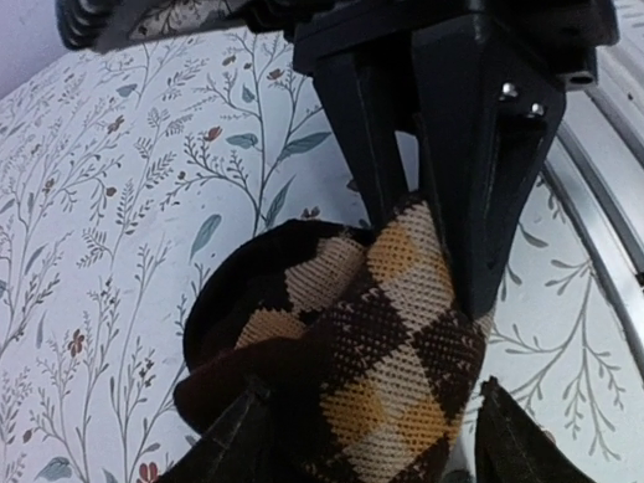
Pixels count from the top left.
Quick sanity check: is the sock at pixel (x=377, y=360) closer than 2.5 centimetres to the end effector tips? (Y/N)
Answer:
Y
